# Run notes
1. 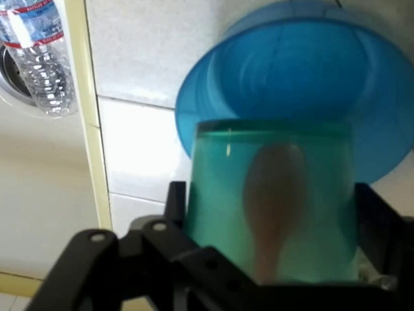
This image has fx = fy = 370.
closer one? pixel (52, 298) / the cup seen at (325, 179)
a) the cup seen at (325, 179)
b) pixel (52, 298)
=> b
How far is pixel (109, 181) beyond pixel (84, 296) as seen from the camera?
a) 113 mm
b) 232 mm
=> b
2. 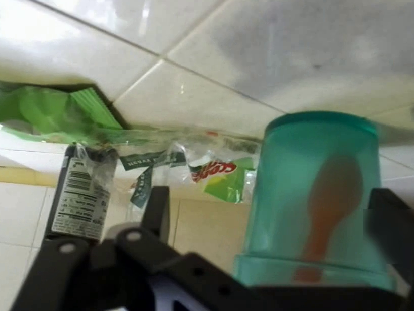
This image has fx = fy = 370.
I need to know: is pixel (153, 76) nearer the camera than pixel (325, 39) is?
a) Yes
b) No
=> b
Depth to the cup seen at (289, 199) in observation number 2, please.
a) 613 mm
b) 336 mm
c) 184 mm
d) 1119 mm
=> c
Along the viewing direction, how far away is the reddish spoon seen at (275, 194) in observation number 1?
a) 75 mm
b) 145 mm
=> b
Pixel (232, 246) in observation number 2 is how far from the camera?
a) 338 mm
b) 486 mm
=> b
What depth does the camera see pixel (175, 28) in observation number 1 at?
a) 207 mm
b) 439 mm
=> a
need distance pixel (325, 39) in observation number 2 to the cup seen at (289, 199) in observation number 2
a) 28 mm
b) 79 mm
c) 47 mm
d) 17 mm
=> b
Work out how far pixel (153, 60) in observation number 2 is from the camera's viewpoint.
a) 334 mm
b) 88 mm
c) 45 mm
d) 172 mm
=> d
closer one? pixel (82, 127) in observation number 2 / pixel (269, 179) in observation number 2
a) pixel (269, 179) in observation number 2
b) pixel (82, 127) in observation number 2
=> a
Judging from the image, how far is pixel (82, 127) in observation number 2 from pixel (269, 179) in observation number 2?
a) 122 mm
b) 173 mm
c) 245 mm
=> a
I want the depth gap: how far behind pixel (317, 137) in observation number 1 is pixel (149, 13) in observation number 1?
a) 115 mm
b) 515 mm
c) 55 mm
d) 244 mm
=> c
